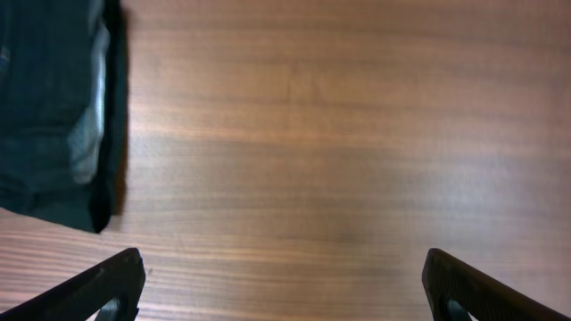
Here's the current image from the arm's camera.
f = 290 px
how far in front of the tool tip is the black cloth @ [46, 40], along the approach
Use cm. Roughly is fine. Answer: Approx. 28 centimeters.
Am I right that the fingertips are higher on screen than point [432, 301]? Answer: Yes.
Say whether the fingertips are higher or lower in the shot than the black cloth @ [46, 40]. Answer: Lower.
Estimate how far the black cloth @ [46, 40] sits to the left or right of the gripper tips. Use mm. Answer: Left by 271 millimeters.
